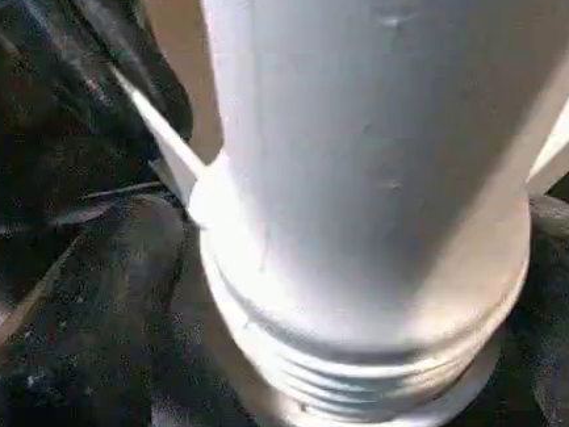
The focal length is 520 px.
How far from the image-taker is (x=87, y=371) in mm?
63

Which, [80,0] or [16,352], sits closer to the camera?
[16,352]

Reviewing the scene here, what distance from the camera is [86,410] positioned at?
6.4 centimetres

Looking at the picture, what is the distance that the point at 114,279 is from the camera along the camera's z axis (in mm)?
74

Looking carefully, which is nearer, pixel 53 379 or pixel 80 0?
pixel 53 379

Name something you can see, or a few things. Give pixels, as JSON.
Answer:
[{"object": "leg", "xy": [379, 124]}]

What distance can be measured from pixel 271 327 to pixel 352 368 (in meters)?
0.01

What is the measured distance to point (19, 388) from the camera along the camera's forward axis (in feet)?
0.19

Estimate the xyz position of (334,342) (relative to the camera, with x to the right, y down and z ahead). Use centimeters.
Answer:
(0.7, 1.7, 7.0)

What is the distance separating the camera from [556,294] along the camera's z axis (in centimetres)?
7.4

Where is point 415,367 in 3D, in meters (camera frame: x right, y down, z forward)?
(0.018, 0.021, 0.072)

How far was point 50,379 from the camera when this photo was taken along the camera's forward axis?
0.06 metres

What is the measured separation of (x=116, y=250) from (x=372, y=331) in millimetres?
39

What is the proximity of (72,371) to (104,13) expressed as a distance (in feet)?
0.32

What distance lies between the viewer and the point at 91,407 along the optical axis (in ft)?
0.21

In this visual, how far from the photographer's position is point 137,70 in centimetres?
13.1

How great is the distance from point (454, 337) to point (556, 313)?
1.7cm
